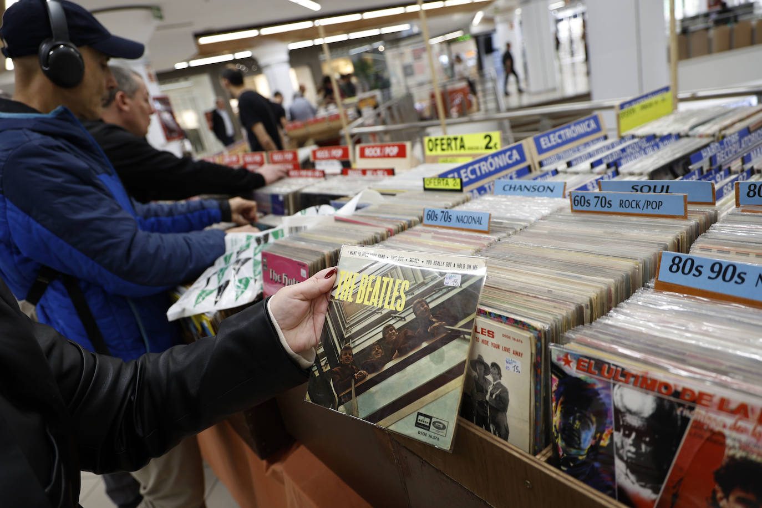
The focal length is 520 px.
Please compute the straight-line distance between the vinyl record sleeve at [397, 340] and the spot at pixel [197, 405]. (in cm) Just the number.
29.8
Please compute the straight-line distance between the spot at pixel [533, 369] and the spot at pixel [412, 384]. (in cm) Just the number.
12.9
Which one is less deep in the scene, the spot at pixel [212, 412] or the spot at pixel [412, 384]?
spot at pixel [412, 384]
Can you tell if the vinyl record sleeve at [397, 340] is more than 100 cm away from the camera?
No
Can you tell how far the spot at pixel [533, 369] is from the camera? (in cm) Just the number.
50.7
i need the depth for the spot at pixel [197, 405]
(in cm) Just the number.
68.1
